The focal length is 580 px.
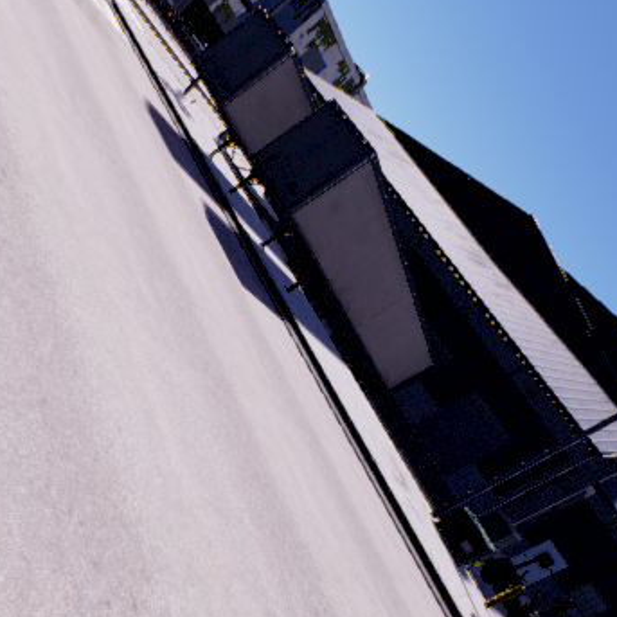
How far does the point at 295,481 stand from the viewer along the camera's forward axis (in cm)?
886

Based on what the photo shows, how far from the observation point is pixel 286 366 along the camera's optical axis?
13706mm

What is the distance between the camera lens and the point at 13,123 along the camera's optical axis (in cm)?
769

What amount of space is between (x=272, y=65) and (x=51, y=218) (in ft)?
46.3

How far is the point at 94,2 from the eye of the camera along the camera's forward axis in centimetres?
2323

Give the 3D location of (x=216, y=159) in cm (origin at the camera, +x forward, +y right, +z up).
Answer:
(2564, -405, 615)

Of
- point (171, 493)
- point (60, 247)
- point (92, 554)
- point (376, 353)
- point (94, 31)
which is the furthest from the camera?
point (376, 353)

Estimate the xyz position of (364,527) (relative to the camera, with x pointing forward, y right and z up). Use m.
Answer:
(10.82, 1.07, -4.27)

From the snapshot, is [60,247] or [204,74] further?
[204,74]

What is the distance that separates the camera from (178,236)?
12.1 metres

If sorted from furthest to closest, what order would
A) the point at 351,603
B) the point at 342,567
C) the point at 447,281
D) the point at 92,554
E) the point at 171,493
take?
the point at 447,281
the point at 342,567
the point at 351,603
the point at 171,493
the point at 92,554

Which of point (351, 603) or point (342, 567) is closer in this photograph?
point (351, 603)

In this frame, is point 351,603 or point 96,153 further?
point 96,153

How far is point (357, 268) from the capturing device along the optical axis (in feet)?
67.1

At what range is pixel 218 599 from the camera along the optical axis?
4.75 meters

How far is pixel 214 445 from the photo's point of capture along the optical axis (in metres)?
6.89

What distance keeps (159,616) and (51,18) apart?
47.4ft

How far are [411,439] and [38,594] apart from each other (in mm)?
26811

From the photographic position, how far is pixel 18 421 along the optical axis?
393 centimetres

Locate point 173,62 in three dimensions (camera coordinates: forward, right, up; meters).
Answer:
(42.45, -9.61, 16.63)

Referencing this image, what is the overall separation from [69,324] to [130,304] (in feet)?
5.87

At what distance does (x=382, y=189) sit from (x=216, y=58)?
7360mm

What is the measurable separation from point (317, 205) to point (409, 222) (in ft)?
56.9
